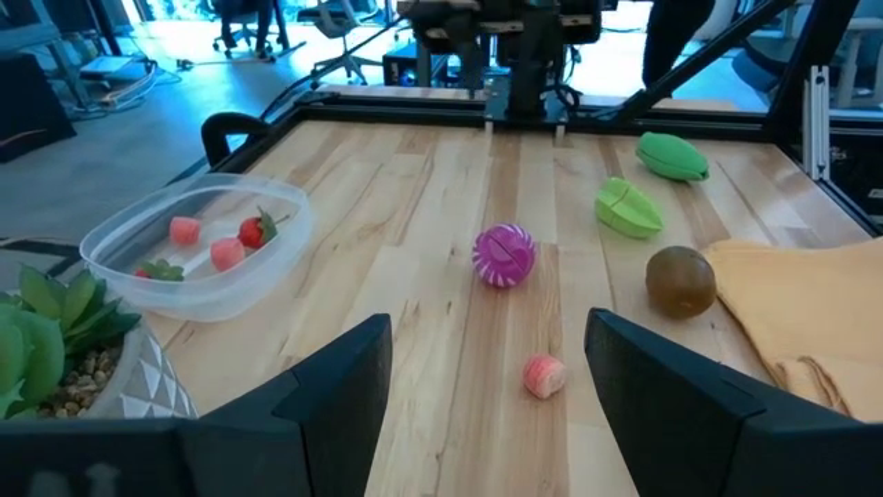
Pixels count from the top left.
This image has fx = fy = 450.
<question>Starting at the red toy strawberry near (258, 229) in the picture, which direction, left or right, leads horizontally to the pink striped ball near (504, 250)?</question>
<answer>right</answer>
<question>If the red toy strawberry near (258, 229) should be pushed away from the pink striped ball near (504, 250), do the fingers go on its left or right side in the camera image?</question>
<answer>right</answer>
